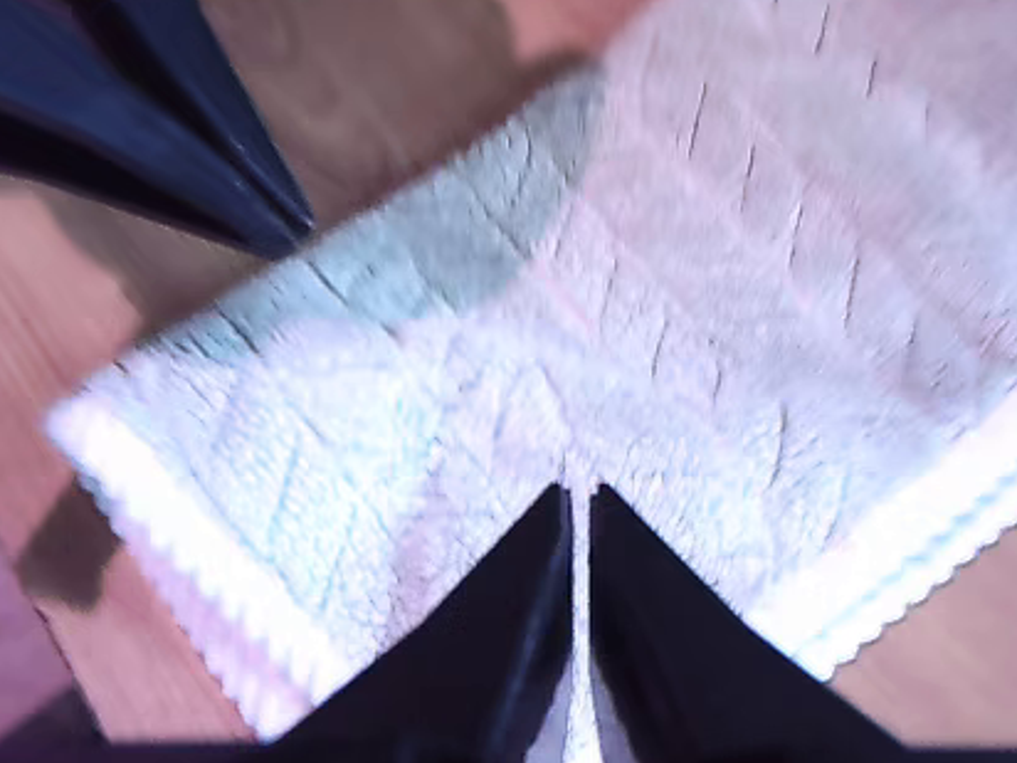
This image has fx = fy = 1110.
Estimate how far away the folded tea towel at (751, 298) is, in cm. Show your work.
Physical span ≈ 14.0 cm
Edges: (596, 67), (942, 582)
Span in pixels = √((942 - 596)² + (582 - 67)²) = 620 px
Depth = focal length · physical span / span in pixels = 1110 · 14.0 / 620 = 25.1 cm
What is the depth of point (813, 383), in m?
0.229
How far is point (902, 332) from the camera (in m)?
0.234
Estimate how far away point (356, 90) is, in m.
0.281
